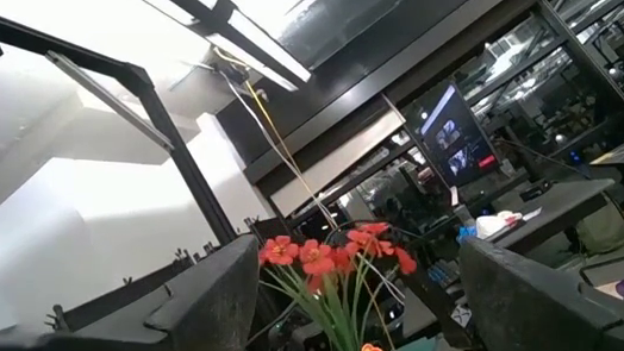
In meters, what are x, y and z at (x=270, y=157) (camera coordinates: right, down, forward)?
(-0.379, -0.166, 3.649)

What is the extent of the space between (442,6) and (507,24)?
632mm

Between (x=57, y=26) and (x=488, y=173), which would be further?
(x=57, y=26)

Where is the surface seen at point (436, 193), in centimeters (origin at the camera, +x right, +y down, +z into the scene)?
(113.2, 16.2, 346.4)

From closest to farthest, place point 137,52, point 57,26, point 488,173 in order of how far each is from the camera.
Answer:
1. point 488,173
2. point 57,26
3. point 137,52

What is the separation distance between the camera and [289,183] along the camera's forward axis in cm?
366.9

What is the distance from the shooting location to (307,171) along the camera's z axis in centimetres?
362.2

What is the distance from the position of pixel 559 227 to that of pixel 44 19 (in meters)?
2.594

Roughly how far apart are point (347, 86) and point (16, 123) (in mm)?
2556

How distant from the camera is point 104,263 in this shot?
2741 mm

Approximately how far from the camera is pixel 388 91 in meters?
3.571

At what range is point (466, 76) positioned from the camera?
11.807ft

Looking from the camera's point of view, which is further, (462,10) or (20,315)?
(462,10)

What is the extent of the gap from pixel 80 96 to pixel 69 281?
1.319m

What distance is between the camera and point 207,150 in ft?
11.917

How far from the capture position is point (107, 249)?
2.804 m

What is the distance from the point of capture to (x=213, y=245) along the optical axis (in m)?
3.242

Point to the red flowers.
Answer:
(324, 254)
